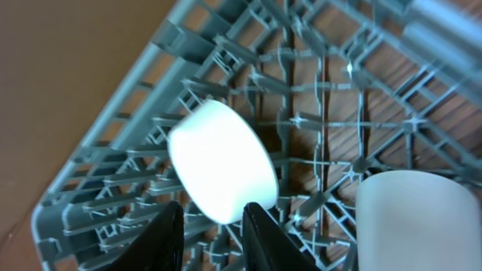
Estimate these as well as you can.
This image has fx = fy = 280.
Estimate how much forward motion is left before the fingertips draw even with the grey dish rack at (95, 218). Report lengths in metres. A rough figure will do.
about 0.25 m
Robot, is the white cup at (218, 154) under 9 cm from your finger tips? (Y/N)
N
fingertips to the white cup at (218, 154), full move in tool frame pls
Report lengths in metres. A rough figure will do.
0.01 m to the right, then 0.06 m down, then 0.14 m forward
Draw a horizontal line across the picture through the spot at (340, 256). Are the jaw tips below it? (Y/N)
N
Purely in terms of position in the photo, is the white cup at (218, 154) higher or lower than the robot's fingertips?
higher
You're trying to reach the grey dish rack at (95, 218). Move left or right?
left
